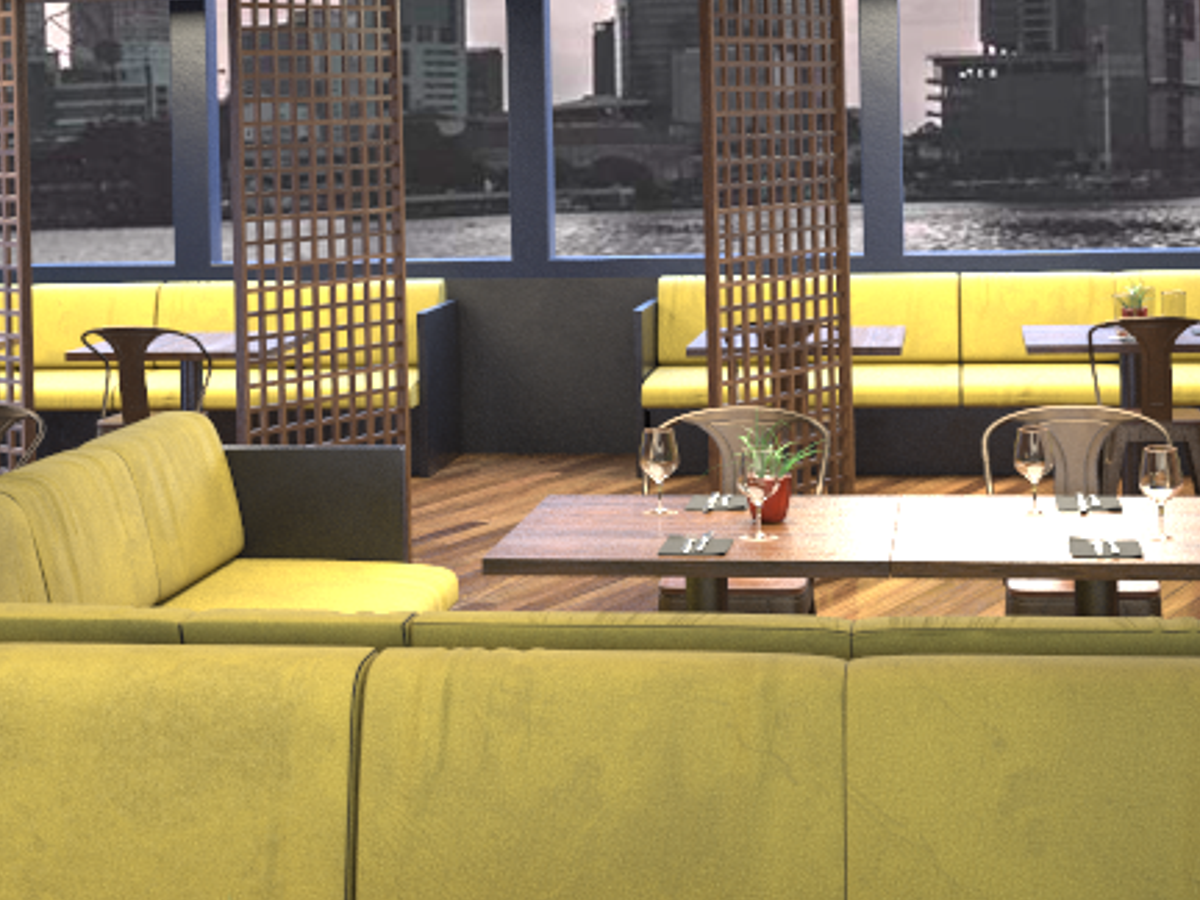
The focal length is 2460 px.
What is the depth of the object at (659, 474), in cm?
607.0
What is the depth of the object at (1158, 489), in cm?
555.0
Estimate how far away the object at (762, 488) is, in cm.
569.3
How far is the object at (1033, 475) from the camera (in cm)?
592.8
